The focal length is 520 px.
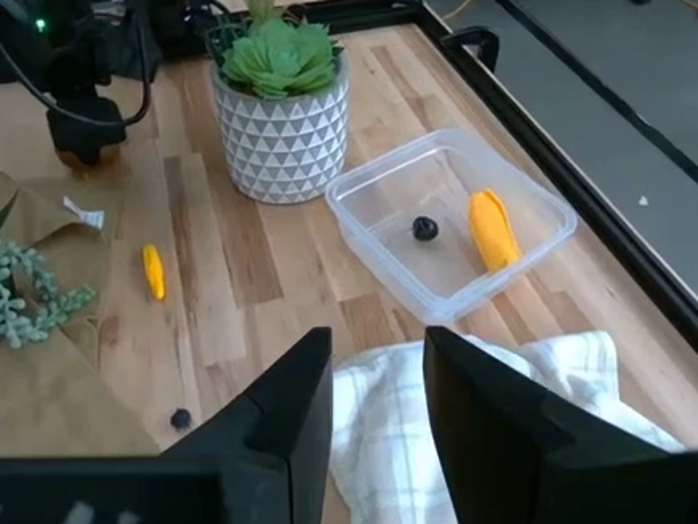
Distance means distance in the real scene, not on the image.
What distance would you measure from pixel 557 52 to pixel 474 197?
7.574 feet

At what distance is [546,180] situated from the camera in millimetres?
578

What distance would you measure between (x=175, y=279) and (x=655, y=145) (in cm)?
213.3

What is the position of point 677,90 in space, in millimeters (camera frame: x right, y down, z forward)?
(1449, -756, 2303)

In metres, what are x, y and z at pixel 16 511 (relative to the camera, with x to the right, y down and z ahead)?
(-0.023, 0.017, 0.035)

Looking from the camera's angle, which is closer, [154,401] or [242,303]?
[154,401]

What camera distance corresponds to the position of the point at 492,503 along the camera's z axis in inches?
2.84

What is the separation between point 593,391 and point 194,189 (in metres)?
0.418

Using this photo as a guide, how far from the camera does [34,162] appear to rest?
1.858ft

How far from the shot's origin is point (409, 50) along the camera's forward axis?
0.747 meters

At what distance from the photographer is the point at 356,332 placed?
0.448m

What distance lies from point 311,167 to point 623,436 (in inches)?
18.28

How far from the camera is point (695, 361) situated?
44.0cm

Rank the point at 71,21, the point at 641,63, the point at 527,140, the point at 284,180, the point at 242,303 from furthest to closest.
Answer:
the point at 641,63 > the point at 527,140 > the point at 284,180 > the point at 242,303 > the point at 71,21

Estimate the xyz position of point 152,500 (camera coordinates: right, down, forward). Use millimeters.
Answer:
(-13, 16, 35)

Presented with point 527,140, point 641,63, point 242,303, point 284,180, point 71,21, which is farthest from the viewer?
point 641,63

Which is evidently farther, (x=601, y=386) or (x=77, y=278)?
(x=77, y=278)

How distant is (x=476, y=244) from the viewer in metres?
0.513

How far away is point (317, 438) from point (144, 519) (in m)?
0.046

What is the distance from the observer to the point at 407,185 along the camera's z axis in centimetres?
56.0

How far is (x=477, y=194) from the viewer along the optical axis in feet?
1.651

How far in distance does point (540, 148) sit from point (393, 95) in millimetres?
200
